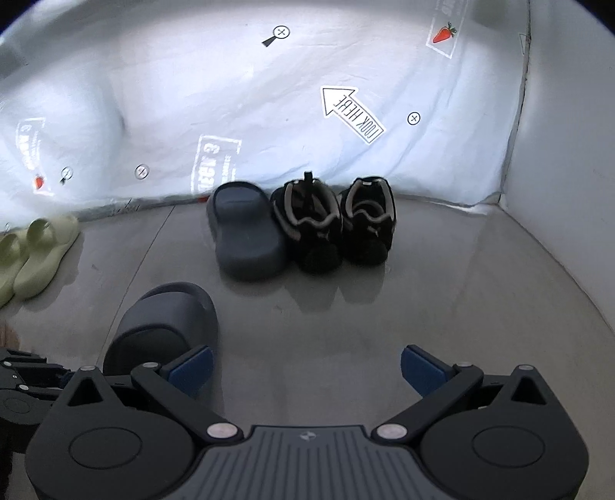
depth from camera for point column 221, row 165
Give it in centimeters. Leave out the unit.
47.8
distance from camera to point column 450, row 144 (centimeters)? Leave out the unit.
50.9
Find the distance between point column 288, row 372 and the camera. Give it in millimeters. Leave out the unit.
264
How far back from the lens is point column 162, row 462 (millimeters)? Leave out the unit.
42
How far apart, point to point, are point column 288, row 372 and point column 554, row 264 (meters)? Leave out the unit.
0.550
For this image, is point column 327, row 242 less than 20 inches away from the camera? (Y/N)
Y.
